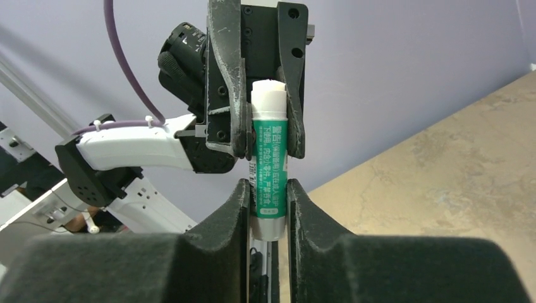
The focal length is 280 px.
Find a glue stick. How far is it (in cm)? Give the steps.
Location: (270, 158)
Opposite edges: (269, 80), (271, 241)
Size in the image = sqrt((271 - 269)^2 + (241 - 80)^2) = 161 px
Real size ≈ 7.7 cm
Distance from the camera = focal length * real size / size in the image = 280 * 7.7 / 161 = 13.4 cm
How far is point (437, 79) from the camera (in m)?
0.663
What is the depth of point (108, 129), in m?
0.385
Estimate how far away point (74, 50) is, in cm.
63.0
